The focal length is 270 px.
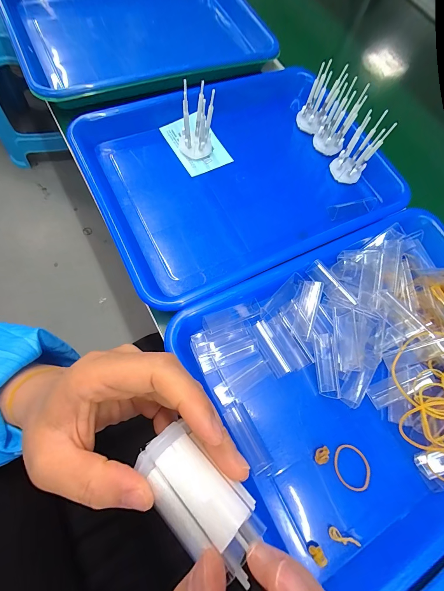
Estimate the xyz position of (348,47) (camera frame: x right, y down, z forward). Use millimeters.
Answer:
(572, -1118, 1236)

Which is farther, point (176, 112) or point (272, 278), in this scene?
point (176, 112)

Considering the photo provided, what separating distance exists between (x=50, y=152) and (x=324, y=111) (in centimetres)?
129.6

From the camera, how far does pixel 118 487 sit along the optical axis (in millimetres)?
124

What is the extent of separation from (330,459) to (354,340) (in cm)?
10.6

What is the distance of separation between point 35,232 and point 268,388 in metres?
1.349

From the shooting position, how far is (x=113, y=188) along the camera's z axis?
308mm

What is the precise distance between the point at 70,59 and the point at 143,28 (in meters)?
0.160

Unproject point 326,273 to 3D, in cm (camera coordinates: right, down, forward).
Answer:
(10.2, -2.2, 26.9)

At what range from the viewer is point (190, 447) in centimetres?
13.5

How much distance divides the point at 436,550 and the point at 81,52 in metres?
0.836

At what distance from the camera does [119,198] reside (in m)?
0.302

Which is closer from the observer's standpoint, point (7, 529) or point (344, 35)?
point (7, 529)

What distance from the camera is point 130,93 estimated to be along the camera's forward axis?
0.347m

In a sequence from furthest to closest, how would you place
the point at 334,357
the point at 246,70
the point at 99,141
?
the point at 246,70
the point at 99,141
the point at 334,357

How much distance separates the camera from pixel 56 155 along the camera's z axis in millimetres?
1223

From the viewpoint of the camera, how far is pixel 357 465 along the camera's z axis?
0.233m

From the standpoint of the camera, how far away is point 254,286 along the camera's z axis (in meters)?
0.257

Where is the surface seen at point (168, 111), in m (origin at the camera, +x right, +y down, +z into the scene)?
(-0.065, -0.221, 0.329)

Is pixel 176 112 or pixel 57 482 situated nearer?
pixel 57 482

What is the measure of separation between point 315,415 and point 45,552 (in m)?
0.232

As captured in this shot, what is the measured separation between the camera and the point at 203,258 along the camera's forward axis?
0.944 feet

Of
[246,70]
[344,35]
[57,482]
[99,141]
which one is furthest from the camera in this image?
[344,35]
